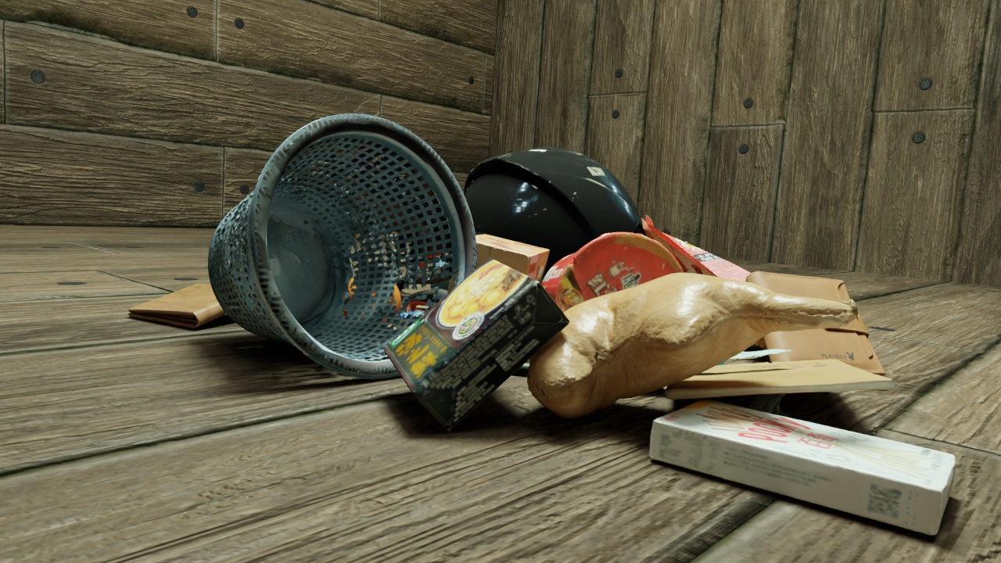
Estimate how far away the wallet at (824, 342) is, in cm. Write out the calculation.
Edge pixels: (747, 277), (884, 373)
Physical size ~ 17.1 cm
Size in pixels = sqrt((884 - 747)**2 + (373 - 277)**2) = 167 px
Focal length ~ 720 px
Distance = focal length * physical size / size in pixels = 720 * 17.1 / 167 = 73.7 cm
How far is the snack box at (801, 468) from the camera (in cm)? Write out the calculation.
Edge pixels: (652, 422), (949, 497)
Physical size ~ 18.5 cm
Size in pixels = sqrt((949 - 652)**2 + (497 - 422)**2) = 306 px
Distance = focal length * physical size / size in pixels = 720 * 18.5 / 306 = 43.5 cm
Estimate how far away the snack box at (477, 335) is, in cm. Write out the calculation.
Edge pixels: (413, 394), (541, 285)
Physical size ~ 12.5 cm
Size in pixels = sqrt((541 - 413)**2 + (394 - 285)**2) = 168 px
Distance = focal length * physical size / size in pixels = 720 * 12.5 / 168 = 53.6 cm
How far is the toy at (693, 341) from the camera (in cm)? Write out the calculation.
Edge pixels: (544, 405), (849, 301)
Physical size ~ 22.9 cm
Size in pixels = sqrt((849 - 544)**2 + (405 - 301)**2) = 322 px
Distance = focal length * physical size / size in pixels = 720 * 22.9 / 322 = 51.2 cm
